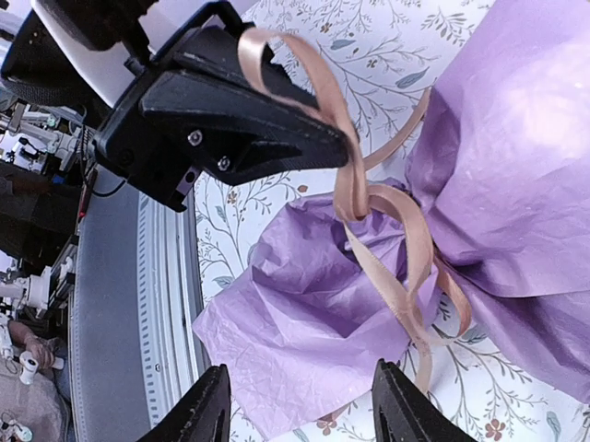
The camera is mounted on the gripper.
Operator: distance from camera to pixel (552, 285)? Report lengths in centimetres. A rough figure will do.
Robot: Estimated at 10 cm.
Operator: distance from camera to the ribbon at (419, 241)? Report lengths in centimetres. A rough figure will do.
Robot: Estimated at 14 cm.
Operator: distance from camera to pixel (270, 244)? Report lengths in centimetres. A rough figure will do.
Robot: Estimated at 19 cm.
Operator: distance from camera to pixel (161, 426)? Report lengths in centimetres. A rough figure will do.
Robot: Estimated at 6 cm.
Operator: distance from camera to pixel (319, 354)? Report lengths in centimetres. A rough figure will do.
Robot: Estimated at 14 cm.
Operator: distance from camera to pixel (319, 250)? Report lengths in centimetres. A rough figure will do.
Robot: Estimated at 18 cm.
